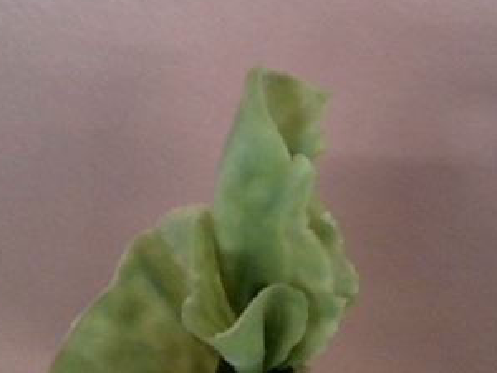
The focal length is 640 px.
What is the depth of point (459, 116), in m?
0.260
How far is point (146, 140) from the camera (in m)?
0.269
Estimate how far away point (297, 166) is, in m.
0.137
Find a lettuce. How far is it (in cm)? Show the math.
Position in the image: (252, 247)
Opposite edges: (133, 242), (306, 364)
Span in pixels = √((306 − 133)² + (364 − 242)²) = 212 px
Real span ≈ 5.0 cm
Depth = focal length × real span ÷ span in pixels = 640 × 5.0 ÷ 212 = 15.1 cm
